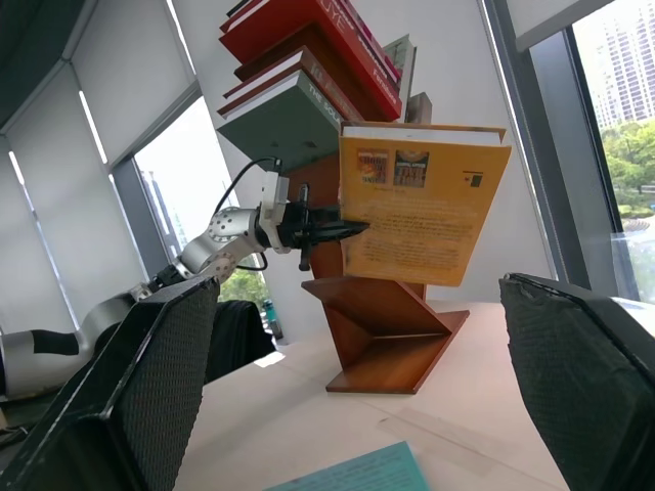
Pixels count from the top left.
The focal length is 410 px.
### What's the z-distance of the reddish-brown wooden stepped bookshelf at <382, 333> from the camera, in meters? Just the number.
0.749

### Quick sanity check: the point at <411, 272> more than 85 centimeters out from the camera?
No

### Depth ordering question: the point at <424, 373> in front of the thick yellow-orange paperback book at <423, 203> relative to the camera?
No

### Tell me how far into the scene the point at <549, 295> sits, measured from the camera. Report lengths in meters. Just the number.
0.079

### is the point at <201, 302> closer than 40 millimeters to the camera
No

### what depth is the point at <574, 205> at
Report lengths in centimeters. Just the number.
88.5

